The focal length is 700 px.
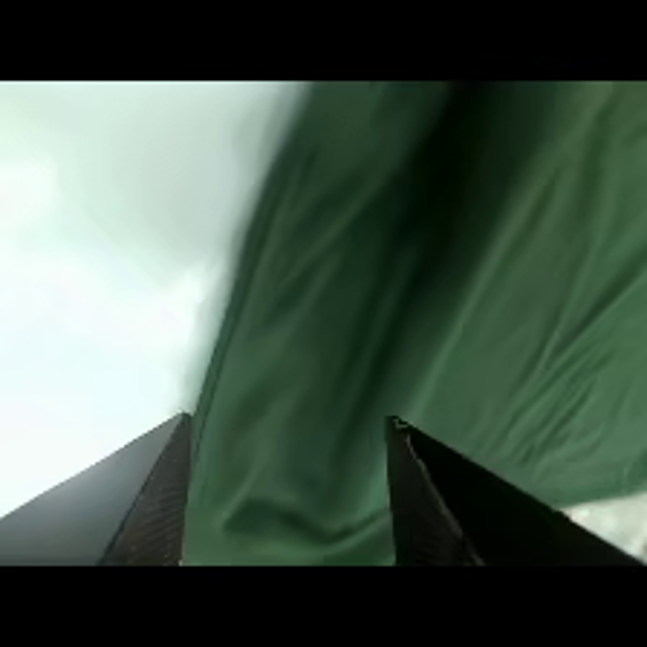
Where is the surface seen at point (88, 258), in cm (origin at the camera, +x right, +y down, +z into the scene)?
(-6.1, -2.2, 19.9)

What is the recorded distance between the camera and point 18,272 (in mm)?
189

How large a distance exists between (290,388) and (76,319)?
0.317 ft

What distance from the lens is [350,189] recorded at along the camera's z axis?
0.784 feet

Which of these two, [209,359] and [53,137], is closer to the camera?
[53,137]

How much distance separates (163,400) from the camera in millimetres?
242

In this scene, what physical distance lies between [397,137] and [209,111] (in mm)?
72

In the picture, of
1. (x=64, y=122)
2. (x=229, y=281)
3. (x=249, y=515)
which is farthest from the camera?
(x=249, y=515)

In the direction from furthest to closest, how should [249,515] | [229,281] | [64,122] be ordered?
[249,515]
[229,281]
[64,122]

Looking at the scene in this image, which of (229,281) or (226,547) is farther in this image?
(226,547)

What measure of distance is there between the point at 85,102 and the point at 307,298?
108mm

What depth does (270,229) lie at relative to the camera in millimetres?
229

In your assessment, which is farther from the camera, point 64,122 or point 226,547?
point 226,547

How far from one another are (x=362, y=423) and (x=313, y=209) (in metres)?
0.115

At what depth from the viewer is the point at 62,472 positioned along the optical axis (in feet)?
0.768

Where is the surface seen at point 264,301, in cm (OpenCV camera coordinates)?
(-1.3, -1.2, 24.4)

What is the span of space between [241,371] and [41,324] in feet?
0.255

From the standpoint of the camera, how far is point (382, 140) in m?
0.235

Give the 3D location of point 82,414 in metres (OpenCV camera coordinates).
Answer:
(-0.071, 0.026, 0.226)

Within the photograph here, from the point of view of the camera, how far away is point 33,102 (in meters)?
0.169

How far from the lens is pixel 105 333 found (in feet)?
0.705

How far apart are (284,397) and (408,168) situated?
100 mm

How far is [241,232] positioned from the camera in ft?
0.732
